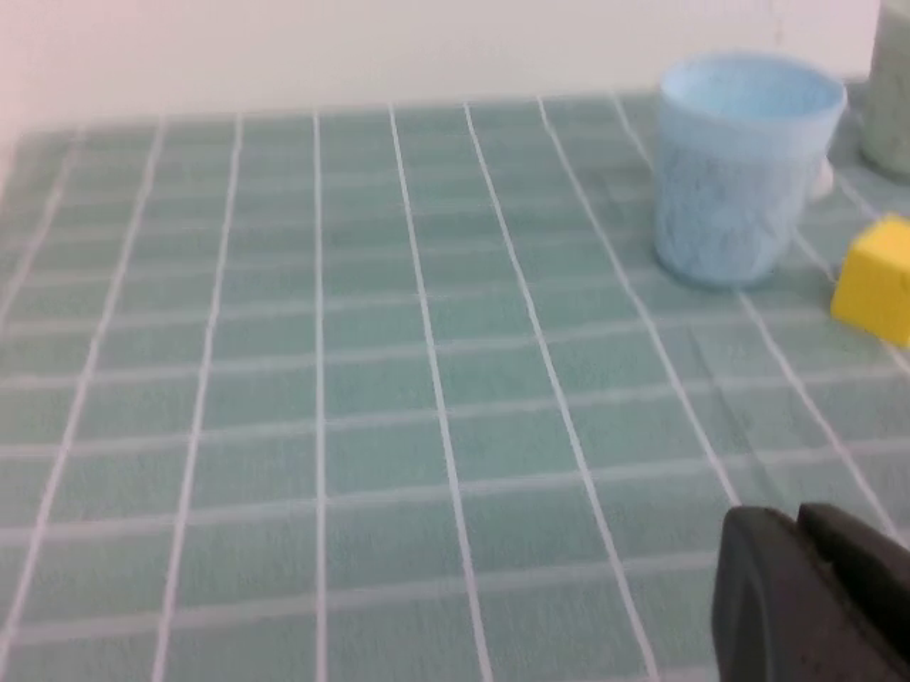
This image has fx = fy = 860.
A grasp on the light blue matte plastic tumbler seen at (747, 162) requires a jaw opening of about 6.7 centimeters.
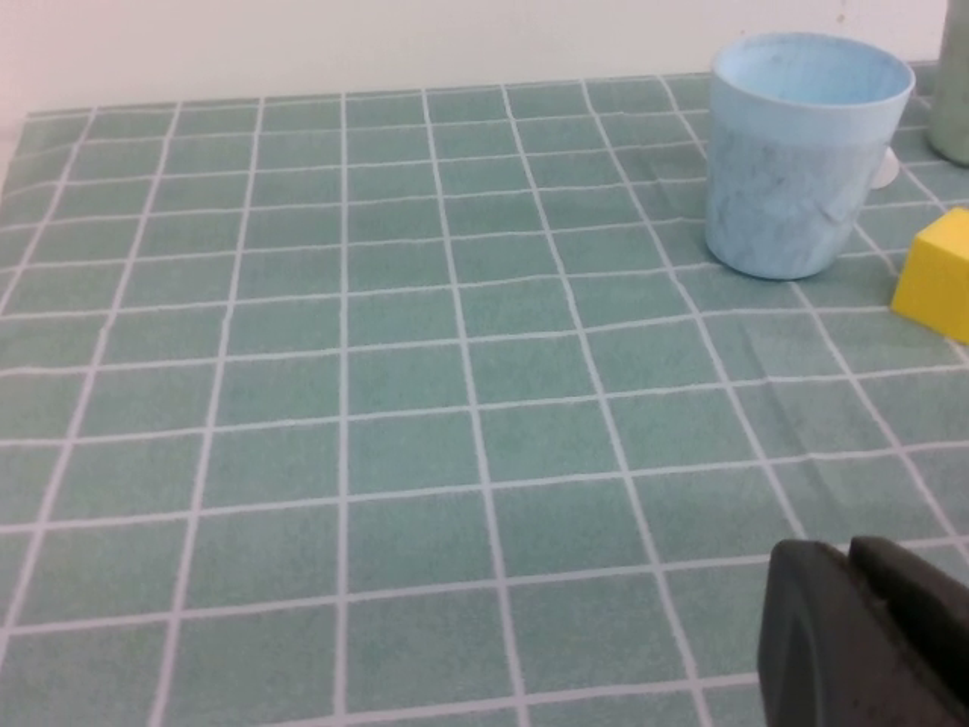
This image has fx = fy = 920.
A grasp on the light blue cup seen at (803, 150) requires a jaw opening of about 7.1 centimeters.
